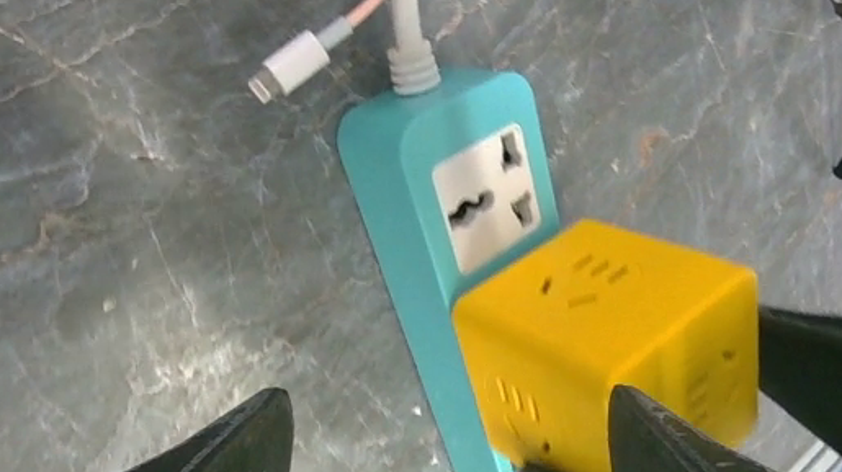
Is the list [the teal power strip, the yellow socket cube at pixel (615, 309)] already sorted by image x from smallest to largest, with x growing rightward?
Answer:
yes
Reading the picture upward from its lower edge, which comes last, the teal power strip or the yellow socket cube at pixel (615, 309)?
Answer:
the teal power strip
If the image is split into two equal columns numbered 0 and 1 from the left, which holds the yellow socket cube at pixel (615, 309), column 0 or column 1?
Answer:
column 1
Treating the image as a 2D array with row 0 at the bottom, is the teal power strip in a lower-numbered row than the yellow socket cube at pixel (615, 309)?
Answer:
no
